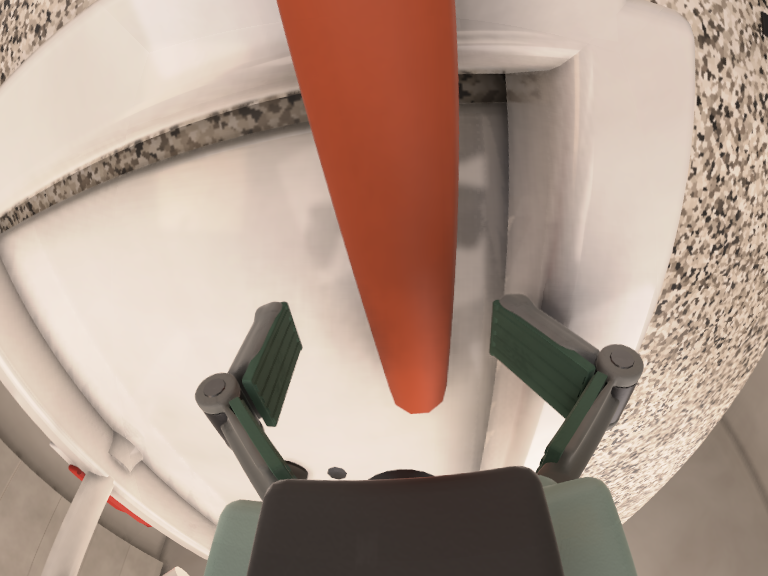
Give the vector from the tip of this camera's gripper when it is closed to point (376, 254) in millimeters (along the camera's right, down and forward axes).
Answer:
(-11, -19, -56)

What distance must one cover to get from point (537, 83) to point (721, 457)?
230.9 cm

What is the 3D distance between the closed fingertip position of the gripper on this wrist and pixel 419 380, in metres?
0.03

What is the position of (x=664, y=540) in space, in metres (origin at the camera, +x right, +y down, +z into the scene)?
(1.273, 1.146, 0.906)

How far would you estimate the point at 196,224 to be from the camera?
0.505ft

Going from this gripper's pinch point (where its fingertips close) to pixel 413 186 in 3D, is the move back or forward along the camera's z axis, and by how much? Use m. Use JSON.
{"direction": "back", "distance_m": 0.071}

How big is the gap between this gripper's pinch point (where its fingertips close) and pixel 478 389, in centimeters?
10.4

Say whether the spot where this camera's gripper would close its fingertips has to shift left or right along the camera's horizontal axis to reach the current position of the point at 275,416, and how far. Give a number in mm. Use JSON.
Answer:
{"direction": "left", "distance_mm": 46}

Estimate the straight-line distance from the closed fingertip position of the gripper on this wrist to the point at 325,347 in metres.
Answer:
0.07

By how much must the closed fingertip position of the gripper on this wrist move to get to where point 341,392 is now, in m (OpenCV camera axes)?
(-0.036, 0.055, 0.078)

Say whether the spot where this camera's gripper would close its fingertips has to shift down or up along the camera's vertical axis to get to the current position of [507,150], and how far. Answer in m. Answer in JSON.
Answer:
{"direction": "up", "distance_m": 0.069}

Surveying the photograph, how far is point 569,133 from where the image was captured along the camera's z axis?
8.0 cm

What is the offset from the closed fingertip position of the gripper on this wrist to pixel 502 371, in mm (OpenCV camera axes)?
(56, 34, 44)

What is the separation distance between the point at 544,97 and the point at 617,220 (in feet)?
0.14

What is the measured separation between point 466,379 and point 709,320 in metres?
0.20

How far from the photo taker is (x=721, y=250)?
0.15m

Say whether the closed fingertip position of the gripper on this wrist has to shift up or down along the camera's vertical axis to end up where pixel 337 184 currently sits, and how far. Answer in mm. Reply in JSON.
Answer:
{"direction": "up", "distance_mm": 33}

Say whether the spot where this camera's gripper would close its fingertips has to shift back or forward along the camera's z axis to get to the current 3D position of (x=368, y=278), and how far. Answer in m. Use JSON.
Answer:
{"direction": "back", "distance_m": 0.044}

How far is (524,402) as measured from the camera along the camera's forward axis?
0.14 metres

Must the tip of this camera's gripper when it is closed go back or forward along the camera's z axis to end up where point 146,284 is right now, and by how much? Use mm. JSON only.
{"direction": "forward", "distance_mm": 39}
